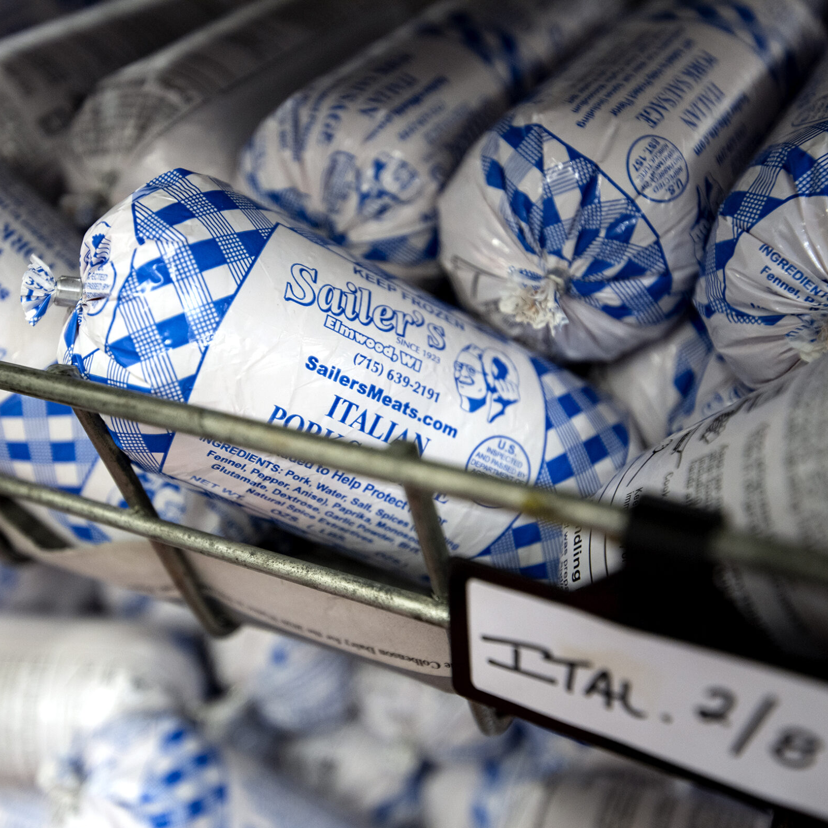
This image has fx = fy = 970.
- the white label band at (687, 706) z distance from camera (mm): 194
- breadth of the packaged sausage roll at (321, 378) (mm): 71
